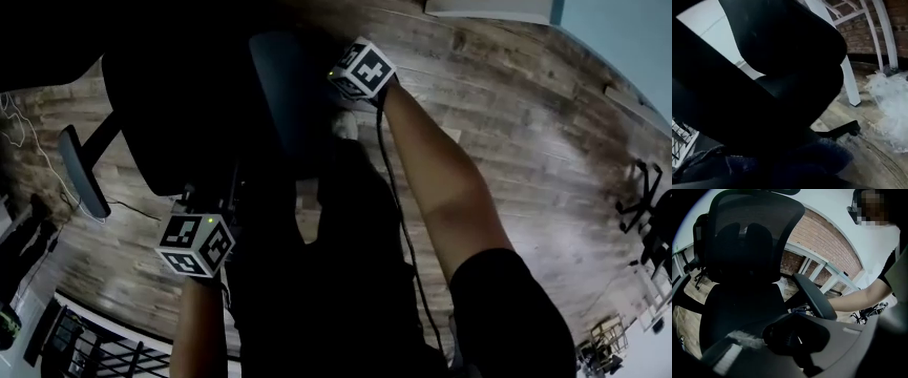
- Could you estimate how far the spot at (870, 107) is from the camera?
(A) 10 centimetres (B) 19 centimetres (C) 60 centimetres (D) 33 centimetres
- (C) 60 centimetres
- what depth is the spot at (835, 124) at
(A) 136 centimetres (B) 32 centimetres (C) 65 centimetres
- (C) 65 centimetres
- Next, the distance between the spot at (871, 42) and the spot at (870, 107).
(A) 63 centimetres (B) 97 centimetres
- (A) 63 centimetres
- I want to know how far the spot at (718, 43) is from the camera.
(A) 259 centimetres (B) 121 centimetres
- (A) 259 centimetres
- The spot at (871, 42) is less than 200 centimetres from camera, true?
(A) Yes (B) No
- (A) Yes
